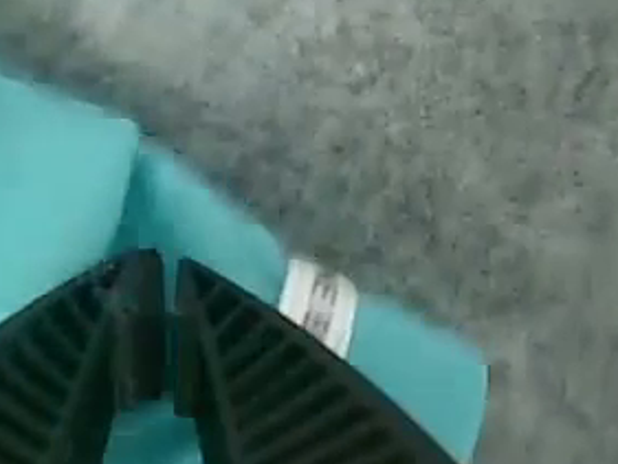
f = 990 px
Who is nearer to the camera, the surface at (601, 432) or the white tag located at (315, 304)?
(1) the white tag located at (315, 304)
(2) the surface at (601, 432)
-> (1)
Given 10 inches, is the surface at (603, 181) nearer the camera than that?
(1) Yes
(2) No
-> (1)
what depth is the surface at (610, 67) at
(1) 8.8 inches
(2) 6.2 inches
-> (2)
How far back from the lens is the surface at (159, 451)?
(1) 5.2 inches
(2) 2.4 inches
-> (1)
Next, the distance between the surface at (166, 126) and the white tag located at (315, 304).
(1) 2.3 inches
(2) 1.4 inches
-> (2)
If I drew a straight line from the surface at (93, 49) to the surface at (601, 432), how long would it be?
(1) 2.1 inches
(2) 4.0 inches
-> (2)
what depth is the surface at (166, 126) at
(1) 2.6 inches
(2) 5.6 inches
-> (2)
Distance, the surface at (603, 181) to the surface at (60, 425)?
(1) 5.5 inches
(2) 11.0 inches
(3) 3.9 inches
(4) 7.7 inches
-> (3)
